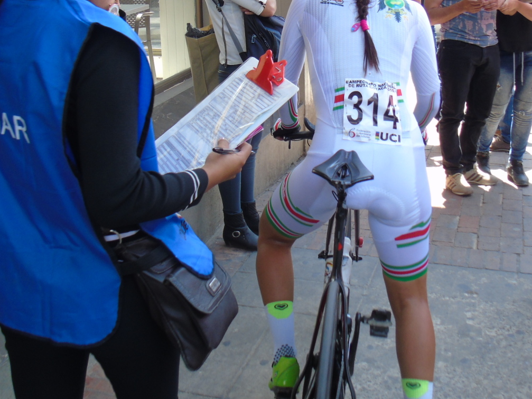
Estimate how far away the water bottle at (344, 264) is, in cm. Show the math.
Endpoints: (350, 238), (345, 294)
Actual size ~ 20.8 cm
Apparent size = sqrt((350 - 345)**2 + (294 - 238)**2) = 56 px
Focal length ~ 670 px
Distance = focal length * actual size / apparent size = 670 * 20.8 / 56 = 248.9 cm
